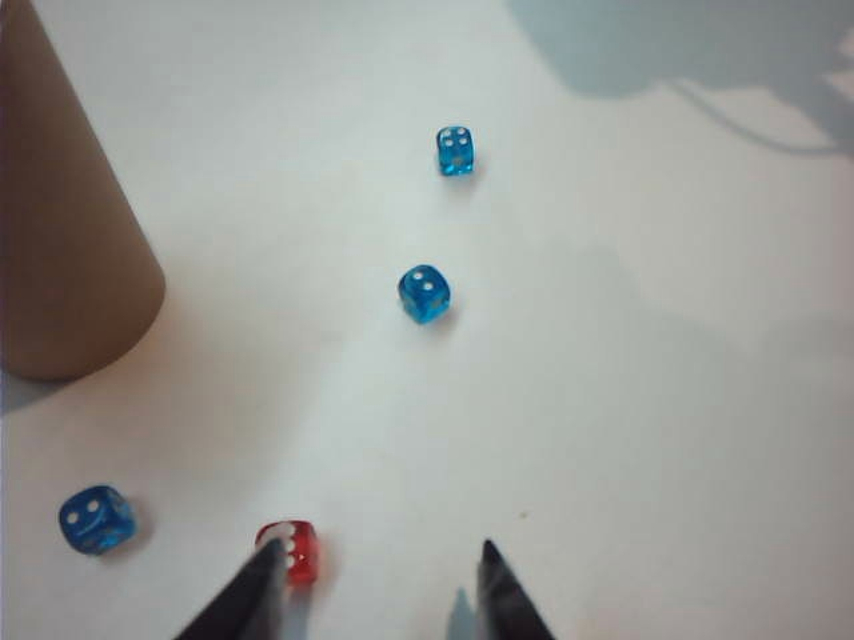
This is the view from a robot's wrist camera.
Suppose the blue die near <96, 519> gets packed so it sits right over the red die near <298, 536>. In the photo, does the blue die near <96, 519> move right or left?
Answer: Right
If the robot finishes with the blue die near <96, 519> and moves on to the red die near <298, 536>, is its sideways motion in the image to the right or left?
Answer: Right
